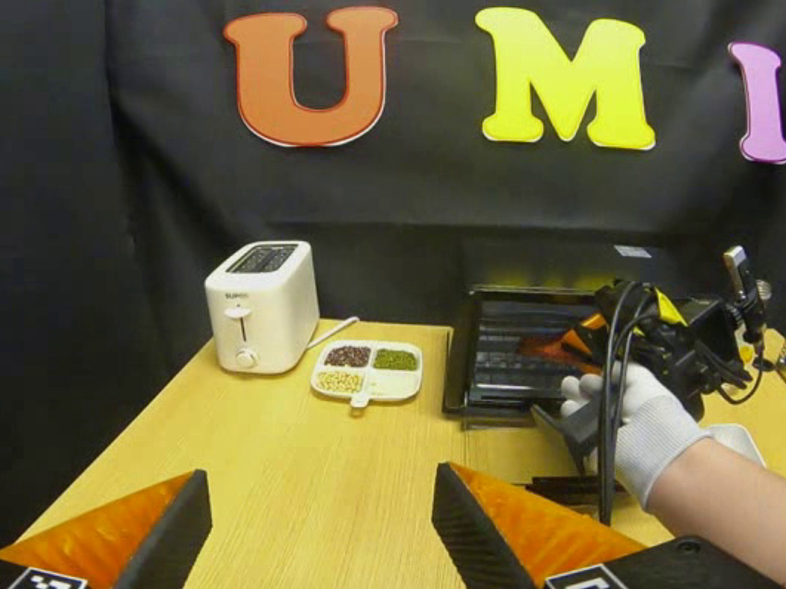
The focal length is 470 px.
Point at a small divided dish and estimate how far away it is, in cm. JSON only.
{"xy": [367, 370], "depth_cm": 62.4}
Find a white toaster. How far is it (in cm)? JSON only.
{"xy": [262, 286], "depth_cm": 59.6}
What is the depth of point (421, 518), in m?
0.386
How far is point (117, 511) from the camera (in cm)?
10.8
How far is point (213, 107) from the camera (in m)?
0.757
